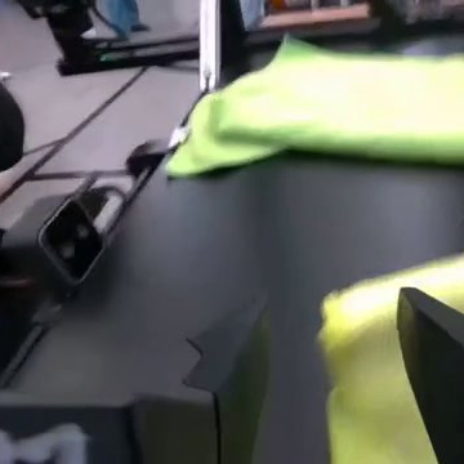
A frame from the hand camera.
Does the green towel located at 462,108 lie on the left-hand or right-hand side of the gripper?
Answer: Looks like right.
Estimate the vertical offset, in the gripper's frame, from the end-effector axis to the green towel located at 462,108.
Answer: The gripper should go 3.2 centimetres up.
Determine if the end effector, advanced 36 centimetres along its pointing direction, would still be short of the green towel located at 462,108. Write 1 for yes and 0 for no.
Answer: 0
